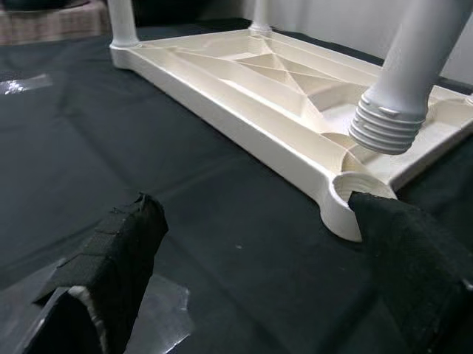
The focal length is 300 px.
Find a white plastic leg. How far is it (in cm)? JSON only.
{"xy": [396, 116], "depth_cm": 20.8}
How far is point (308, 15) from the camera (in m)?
0.783
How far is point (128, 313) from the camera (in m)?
0.075
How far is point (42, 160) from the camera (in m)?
0.292
